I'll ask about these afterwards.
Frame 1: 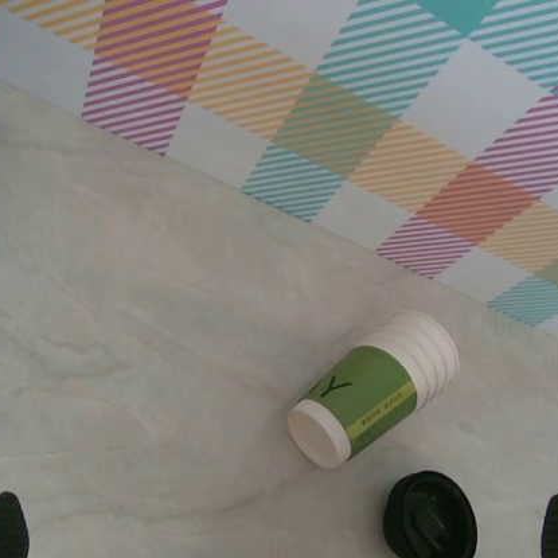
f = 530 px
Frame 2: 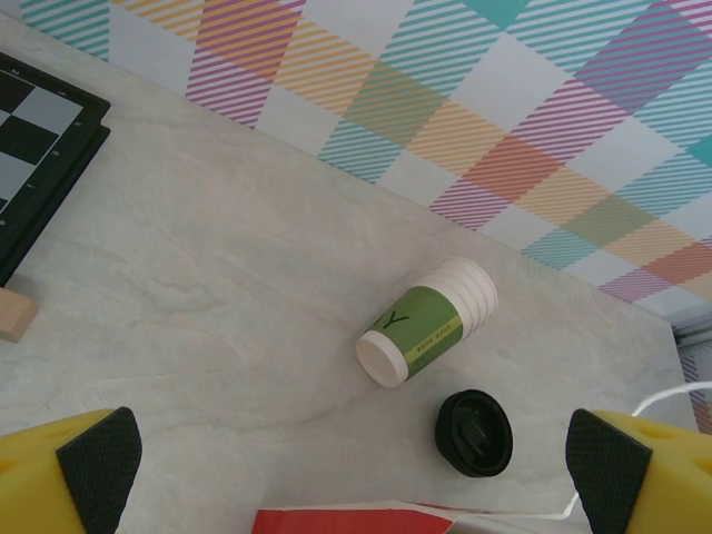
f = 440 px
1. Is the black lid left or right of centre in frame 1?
right
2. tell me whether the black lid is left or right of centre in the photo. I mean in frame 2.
right
